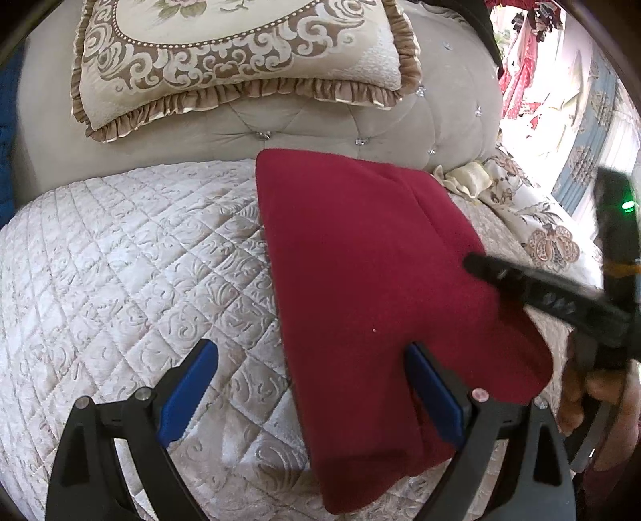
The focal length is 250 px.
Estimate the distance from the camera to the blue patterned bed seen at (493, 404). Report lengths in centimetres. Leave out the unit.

no blue patterned bed in view

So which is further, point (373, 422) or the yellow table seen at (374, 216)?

no yellow table visible

Where in the image can you see a bed?

(119, 249)

What distance is point (344, 341) from the camera at in centimetres? Leave out the unit.

10.5

